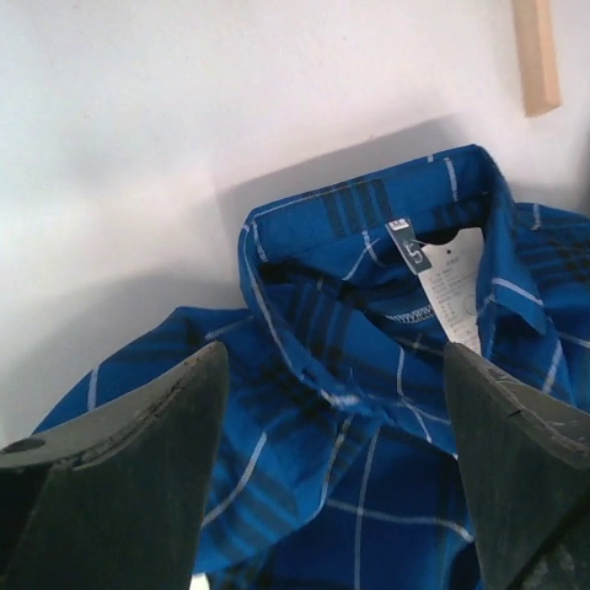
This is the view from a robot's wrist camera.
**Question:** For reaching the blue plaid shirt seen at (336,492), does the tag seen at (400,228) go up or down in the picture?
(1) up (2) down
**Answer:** (2) down

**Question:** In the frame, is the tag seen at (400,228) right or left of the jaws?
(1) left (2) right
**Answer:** (2) right

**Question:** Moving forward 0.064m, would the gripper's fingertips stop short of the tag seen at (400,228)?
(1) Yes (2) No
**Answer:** (1) Yes

